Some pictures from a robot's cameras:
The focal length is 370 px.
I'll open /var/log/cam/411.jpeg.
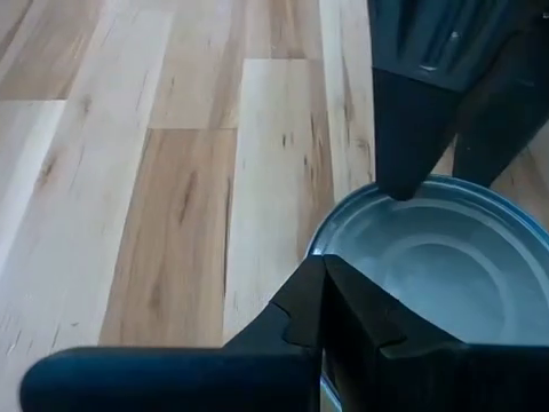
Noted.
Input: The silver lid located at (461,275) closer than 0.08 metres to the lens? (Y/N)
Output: N.
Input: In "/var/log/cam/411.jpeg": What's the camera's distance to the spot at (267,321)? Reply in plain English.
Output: The spot at (267,321) lies at roughly 0.065 metres from the camera.
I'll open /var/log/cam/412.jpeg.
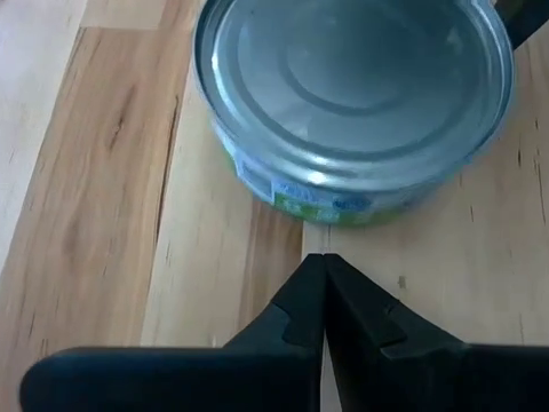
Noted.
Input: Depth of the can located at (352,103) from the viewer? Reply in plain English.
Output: The can located at (352,103) has a depth from the camera of 0.095 metres.
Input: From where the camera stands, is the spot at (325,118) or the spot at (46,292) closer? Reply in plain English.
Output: For the spot at (325,118) versus the spot at (46,292), closer to the camera is the spot at (325,118).
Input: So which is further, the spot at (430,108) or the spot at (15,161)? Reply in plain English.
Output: Depth comparison of the spot at (430,108) and the spot at (15,161): the farther is the spot at (15,161).
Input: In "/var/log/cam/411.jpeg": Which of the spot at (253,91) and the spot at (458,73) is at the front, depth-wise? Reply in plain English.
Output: Between the spot at (253,91) and the spot at (458,73), the one that comes first in depth is the spot at (458,73).
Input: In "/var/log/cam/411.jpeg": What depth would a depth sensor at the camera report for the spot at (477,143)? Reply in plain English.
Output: The camera is separated from the spot at (477,143) by 0.152 metres.
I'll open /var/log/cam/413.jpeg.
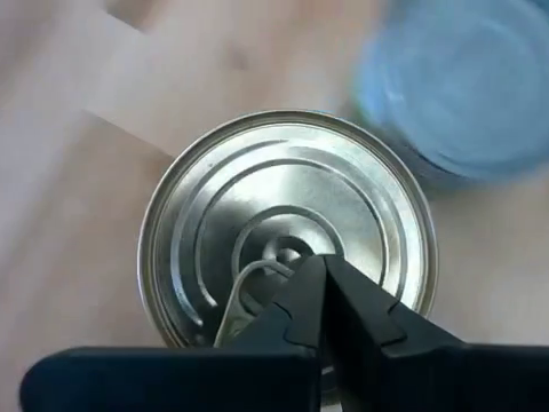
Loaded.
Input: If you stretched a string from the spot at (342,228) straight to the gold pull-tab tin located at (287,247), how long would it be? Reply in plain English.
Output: Measured in 3D, the distance from the spot at (342,228) to the gold pull-tab tin located at (287,247) is 0.021 metres.
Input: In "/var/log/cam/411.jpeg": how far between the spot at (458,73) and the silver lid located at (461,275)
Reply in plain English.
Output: A straight line from the spot at (458,73) to the silver lid located at (461,275) would be 0.064 metres long.
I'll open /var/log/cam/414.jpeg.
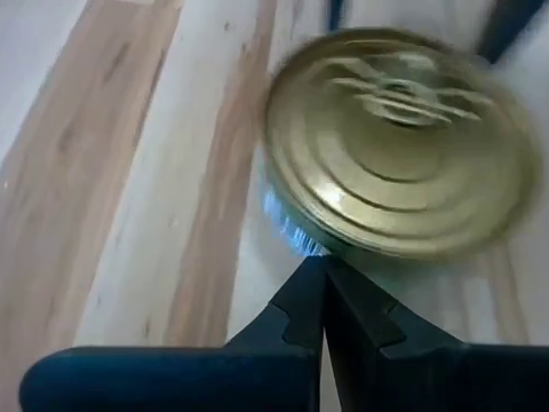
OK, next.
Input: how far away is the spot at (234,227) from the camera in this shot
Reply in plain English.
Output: The spot at (234,227) has a depth from the camera of 0.130 metres.
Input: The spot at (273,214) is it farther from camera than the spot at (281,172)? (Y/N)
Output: Y.
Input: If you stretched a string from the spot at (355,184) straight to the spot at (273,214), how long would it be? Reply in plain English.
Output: The straight-line distance between the spot at (355,184) and the spot at (273,214) is 0.039 metres.
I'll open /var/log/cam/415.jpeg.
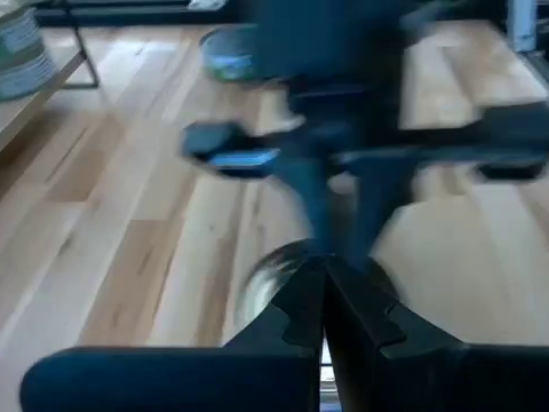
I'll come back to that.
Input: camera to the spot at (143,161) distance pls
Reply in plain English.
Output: From where the picture was taken, the spot at (143,161) is about 0.343 metres away.
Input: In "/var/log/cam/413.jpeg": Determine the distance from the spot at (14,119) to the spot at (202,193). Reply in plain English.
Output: The estimated distance from the spot at (202,193) to the spot at (14,119) is 0.072 metres.
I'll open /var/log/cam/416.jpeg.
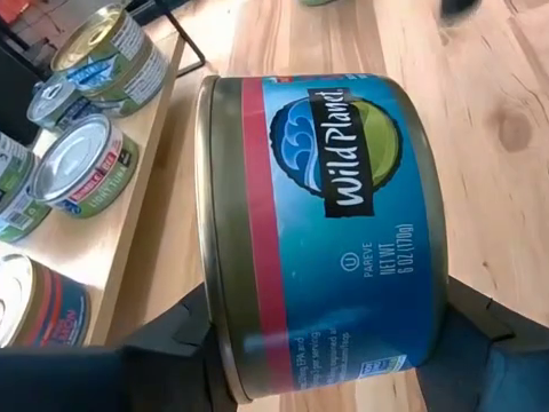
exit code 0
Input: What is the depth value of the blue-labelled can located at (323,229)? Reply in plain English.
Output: Seen from the camera, the blue-labelled can located at (323,229) lies at a depth of 0.067 metres.
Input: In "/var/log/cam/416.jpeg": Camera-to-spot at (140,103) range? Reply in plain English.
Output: Seen from the camera, the spot at (140,103) lies at a depth of 0.356 metres.
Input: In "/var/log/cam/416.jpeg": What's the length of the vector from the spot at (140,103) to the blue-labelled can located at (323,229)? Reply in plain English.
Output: The blue-labelled can located at (323,229) lies at a distance from the spot at (140,103) of about 0.335 metres.
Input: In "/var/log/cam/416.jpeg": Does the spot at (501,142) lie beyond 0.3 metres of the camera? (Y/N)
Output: N.
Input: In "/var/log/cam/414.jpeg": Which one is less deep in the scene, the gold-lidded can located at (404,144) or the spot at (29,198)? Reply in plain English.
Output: Weighing the gold-lidded can located at (404,144) against the spot at (29,198) for camera distance, the nearer is the gold-lidded can located at (404,144).
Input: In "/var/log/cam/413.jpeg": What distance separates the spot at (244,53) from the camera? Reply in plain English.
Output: From the lens, the spot at (244,53) is about 0.142 metres away.
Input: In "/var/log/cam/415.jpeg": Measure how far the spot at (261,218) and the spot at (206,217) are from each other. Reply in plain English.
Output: The distance of the spot at (261,218) from the spot at (206,217) is about 0.043 metres.
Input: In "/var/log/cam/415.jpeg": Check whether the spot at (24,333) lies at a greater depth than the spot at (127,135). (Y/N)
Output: N.
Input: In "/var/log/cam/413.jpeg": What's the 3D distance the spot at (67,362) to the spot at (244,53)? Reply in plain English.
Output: The segment joining the spot at (67,362) and the spot at (244,53) has a length of 0.129 metres.
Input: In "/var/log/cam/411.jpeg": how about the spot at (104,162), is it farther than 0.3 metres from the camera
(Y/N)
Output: N.
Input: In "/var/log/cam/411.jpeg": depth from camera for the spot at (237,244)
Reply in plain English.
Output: The distance between the lens and the spot at (237,244) is 0.151 metres.
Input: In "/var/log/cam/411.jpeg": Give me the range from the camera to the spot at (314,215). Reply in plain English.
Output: The estimated depth of the spot at (314,215) from the camera is 0.156 metres.
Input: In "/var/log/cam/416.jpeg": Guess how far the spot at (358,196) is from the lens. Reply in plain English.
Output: The spot at (358,196) is at a depth of 0.068 metres.
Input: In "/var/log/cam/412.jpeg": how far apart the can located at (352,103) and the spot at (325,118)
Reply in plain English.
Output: A straight line from the can located at (352,103) to the spot at (325,118) would be 0.008 metres long.
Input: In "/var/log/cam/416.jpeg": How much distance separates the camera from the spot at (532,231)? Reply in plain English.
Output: The distance between the lens and the spot at (532,231) is 0.180 metres.
